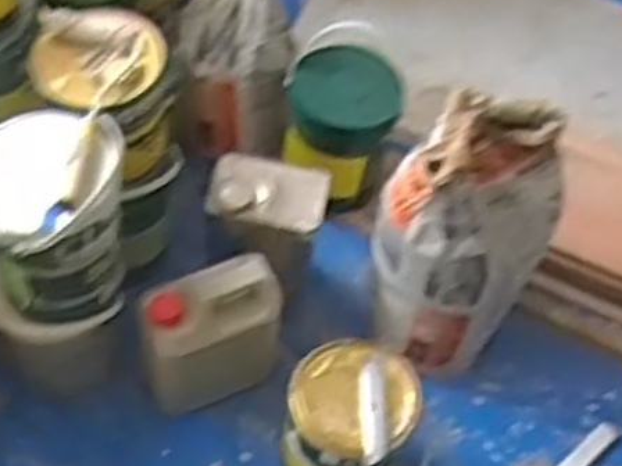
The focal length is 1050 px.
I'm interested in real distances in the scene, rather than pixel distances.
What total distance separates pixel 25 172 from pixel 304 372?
44.4cm

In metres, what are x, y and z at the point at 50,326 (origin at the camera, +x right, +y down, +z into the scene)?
(-0.325, 0.117, 1.291)

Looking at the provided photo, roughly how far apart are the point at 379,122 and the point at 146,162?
0.428 meters

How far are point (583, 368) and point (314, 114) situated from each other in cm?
56.6

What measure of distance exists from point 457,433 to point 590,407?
0.218 meters

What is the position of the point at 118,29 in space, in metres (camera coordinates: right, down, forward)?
(-0.237, -0.250, 1.294)

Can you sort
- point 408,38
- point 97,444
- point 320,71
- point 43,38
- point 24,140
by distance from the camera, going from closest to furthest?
point 24,140
point 43,38
point 97,444
point 320,71
point 408,38

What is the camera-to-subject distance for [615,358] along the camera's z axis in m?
1.614

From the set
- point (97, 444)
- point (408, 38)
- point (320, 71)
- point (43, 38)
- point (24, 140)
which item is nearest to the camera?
point (24, 140)

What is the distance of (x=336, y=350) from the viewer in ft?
4.491

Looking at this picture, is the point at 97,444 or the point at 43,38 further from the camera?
the point at 97,444

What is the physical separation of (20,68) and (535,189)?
0.690 meters

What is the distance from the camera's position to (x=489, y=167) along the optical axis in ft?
4.604

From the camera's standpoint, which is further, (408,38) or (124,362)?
(408,38)

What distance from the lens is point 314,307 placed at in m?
1.612

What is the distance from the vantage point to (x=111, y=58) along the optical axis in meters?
1.272

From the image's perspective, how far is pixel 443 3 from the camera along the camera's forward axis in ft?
6.640

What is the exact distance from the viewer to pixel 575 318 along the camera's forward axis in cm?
161.7

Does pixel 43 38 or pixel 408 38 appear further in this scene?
pixel 408 38

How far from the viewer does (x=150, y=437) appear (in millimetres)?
1486

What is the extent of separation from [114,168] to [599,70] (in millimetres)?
1159

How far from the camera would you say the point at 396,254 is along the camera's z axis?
4.657 ft

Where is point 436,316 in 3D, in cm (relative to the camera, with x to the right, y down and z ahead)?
(17.4, 11.7, 145.9)
